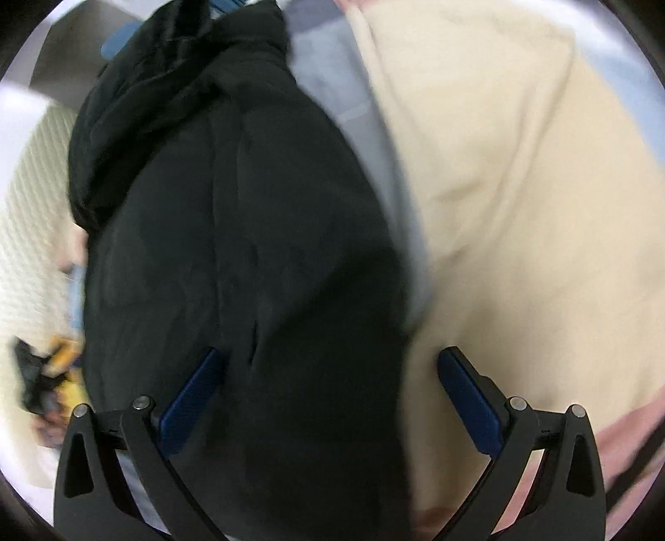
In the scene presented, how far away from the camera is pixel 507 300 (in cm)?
8.7

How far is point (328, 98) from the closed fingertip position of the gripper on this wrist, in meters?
0.155

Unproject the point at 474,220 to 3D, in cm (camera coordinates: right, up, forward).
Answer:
(6.2, 2.3, 9.6)

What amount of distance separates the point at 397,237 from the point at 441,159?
4.4 centimetres

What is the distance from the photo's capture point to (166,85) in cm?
14.2

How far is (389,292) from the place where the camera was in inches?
4.01

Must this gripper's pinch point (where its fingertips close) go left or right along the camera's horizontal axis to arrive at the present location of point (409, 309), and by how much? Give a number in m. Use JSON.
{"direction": "right", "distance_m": 0.032}

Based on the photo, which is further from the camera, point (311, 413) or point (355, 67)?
point (355, 67)

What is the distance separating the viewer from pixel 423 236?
0.103 m

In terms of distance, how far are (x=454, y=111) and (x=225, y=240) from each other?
13.8 centimetres

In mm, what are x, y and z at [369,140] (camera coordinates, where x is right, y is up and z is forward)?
(21, 72, 123)

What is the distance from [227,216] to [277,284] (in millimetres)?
51

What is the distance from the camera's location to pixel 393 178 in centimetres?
11.1

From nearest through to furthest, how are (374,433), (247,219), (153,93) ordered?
(374,433) → (247,219) → (153,93)

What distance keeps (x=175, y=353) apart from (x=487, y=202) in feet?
0.578

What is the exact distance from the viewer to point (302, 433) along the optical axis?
87 millimetres

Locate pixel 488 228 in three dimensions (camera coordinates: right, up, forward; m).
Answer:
(0.068, 0.019, 0.093)

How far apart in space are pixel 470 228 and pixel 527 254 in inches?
1.16

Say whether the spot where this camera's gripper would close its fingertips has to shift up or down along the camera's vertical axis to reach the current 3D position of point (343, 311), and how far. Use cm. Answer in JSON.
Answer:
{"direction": "up", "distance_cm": 2.2}

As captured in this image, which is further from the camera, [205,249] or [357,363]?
[205,249]

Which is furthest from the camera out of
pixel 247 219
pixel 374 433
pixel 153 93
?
pixel 153 93

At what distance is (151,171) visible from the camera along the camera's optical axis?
0.177m

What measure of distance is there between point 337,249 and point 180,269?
0.314ft

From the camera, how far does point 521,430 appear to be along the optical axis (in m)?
0.048

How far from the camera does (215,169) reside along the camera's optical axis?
0.452 feet

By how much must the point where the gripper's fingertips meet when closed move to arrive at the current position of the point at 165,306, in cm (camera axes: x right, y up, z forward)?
(-10.1, 1.7, 0.2)

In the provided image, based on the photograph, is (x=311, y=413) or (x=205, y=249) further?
(x=205, y=249)
